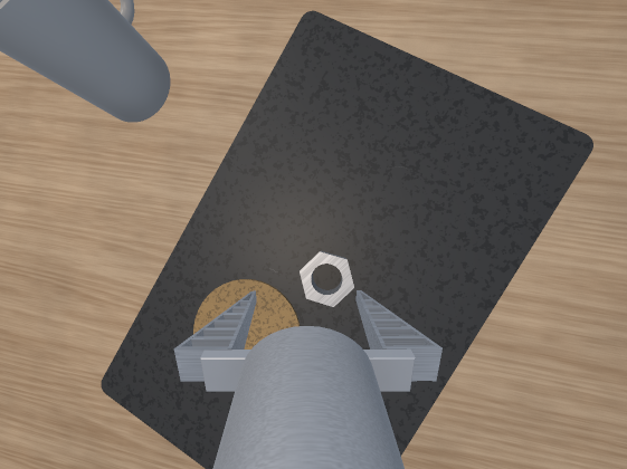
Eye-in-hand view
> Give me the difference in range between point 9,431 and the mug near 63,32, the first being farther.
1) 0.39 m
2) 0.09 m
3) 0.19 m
2
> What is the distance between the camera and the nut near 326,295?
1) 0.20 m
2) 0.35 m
1
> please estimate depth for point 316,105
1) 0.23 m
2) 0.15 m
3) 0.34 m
1
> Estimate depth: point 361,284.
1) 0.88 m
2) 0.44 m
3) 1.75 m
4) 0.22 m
4
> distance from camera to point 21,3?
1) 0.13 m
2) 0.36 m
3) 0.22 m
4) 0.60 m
1
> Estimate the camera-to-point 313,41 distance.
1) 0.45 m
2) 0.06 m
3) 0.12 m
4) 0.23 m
4
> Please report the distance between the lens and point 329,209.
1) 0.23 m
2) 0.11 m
1
